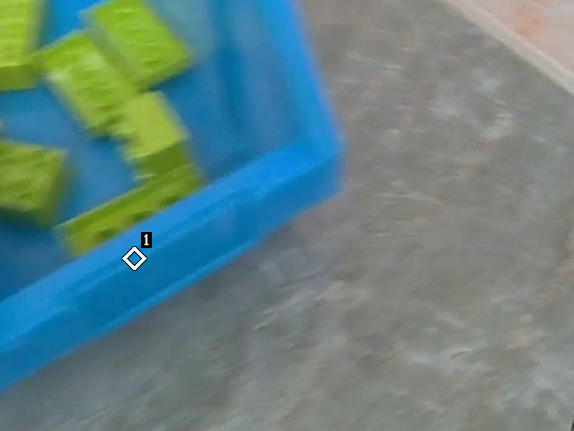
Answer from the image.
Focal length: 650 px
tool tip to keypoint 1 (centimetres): 14.2
